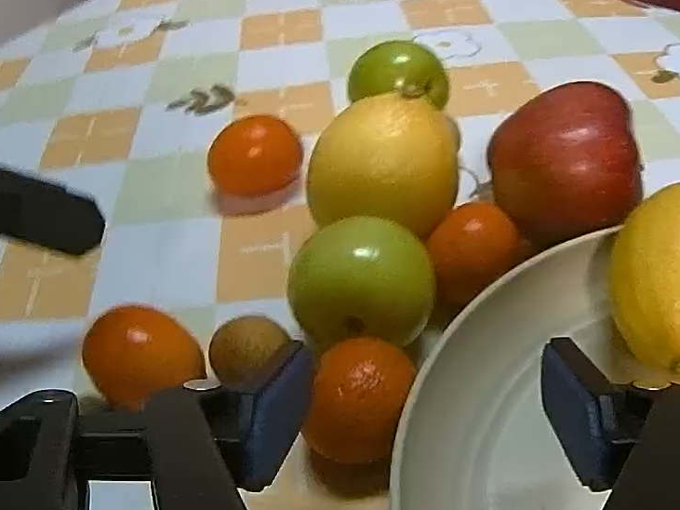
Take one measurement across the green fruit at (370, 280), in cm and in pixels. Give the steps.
Physical span ≈ 4.5 cm
Edges: (289, 283), (434, 278)
Apparent span = √((434 − 289)² + (283 − 278)²) = 145 px
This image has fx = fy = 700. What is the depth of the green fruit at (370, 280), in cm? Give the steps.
Distance from the camera = focal length × physical span / apparent span = 700 × 4.5 / 145 = 21.7 cm
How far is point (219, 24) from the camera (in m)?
0.461
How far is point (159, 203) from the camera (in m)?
0.306
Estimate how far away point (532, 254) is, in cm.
24.6
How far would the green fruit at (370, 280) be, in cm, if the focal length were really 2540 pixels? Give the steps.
Distance from the camera = focal length × physical span / apparent span = 2540 × 4.5 / 145 = 78.8 cm
